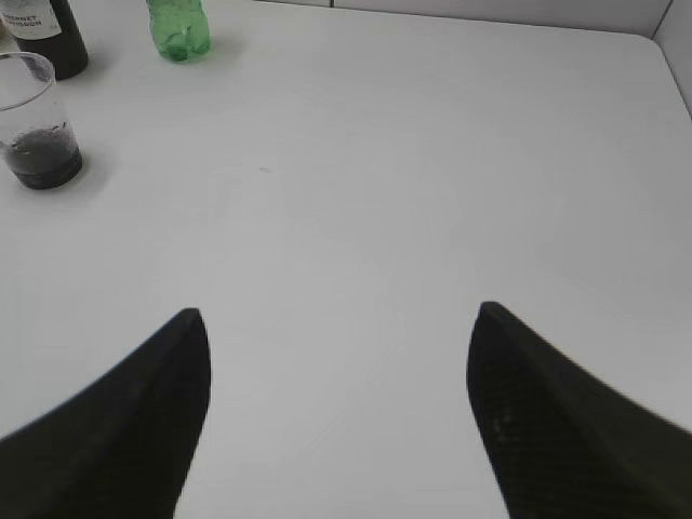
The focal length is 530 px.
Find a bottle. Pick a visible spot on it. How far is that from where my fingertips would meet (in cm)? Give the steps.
Where the fingertips would meet: at (343, 351), depth ≈ 12.1 cm
Bottle: at (41, 26), depth ≈ 49.2 cm
Forward = object depth − fingertip depth = 49.2 − 12.1 = 37.1 cm
Right of the fingertips ≈ -28.1 cm
Down from the fingertips ≈ -22.2 cm
Straight-line distance = √(forward² + right² + down²) = √(37.1² + (-28.1)² + (-22.2)²) = 51.6 cm
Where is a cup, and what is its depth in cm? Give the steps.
Pixel: (39, 148)
Edge pixels: (8, 53), (51, 188)
Size in pixels = √((51 − 8)² + (188 − 53)²) = 142 px
True size ≈ 10.7 cm
Depth = focal length × true size ÷ size in pixels = 530 × 10.7 ÷ 142 = 39.9 cm
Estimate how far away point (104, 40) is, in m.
0.586
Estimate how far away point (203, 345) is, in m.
0.114
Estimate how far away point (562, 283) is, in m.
0.396
